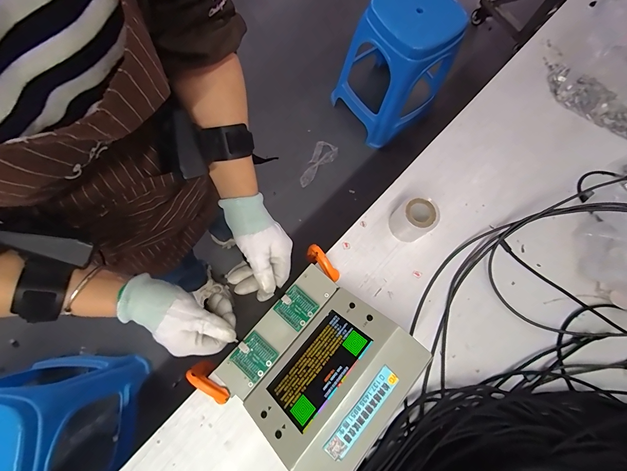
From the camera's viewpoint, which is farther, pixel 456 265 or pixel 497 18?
pixel 497 18

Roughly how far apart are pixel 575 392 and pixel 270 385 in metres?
0.382

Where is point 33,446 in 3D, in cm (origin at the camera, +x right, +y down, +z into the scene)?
(-55.6, 41.9, 61.1)

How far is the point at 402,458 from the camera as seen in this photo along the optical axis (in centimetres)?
34.0

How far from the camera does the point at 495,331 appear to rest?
407mm

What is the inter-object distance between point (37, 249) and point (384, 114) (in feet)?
3.801

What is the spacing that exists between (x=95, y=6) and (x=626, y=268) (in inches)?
22.88

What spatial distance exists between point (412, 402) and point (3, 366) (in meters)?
1.283

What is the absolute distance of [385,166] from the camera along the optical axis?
146.4 centimetres

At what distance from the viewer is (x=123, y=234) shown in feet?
1.485

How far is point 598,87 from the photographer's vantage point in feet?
1.735

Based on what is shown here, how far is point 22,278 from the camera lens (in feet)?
0.880

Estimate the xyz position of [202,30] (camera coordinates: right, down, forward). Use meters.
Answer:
(-0.098, -0.182, 0.273)

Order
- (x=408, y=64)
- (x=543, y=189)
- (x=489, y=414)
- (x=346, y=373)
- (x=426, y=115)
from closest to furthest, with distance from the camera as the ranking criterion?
(x=346, y=373), (x=489, y=414), (x=543, y=189), (x=408, y=64), (x=426, y=115)

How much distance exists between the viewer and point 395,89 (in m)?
1.090

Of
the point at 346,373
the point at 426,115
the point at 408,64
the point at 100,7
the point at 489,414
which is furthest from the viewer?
the point at 426,115

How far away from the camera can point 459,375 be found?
0.390 metres

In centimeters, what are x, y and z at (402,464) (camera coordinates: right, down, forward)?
(9.7, 25.0, 33.7)

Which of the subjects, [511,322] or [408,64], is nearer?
[511,322]

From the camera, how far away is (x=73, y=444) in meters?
0.919

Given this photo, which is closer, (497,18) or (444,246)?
(444,246)

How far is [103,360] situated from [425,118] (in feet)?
4.952

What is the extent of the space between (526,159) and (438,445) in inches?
17.59
